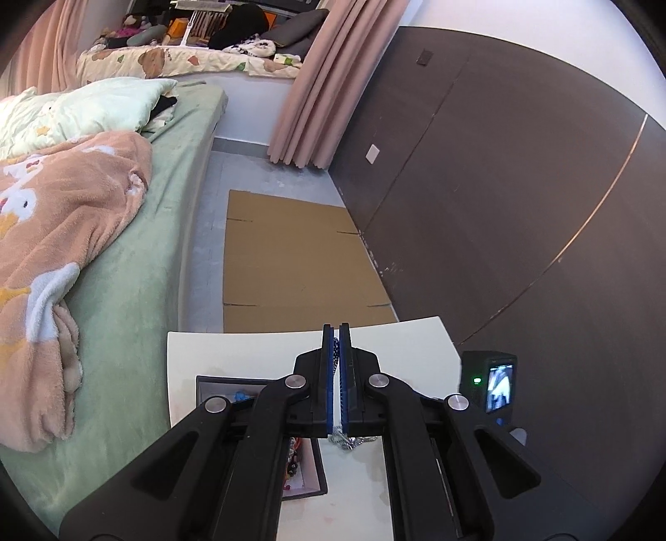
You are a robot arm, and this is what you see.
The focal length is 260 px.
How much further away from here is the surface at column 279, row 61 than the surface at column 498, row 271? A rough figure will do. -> around 47 cm
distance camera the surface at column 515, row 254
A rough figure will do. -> around 62 cm
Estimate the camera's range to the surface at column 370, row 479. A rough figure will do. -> around 22 cm
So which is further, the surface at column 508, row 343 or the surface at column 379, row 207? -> the surface at column 379, row 207
